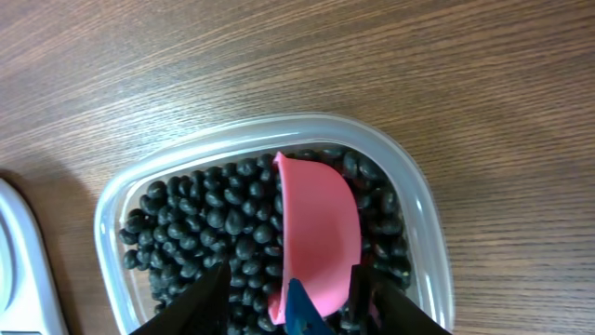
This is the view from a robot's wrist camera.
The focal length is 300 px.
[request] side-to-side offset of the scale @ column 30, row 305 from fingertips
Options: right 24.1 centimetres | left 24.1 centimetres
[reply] left 24.1 centimetres
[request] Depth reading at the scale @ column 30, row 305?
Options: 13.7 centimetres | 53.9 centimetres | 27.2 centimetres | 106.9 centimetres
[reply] 27.2 centimetres
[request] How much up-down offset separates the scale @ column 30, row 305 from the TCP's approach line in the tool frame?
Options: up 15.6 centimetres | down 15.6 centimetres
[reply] down 15.6 centimetres
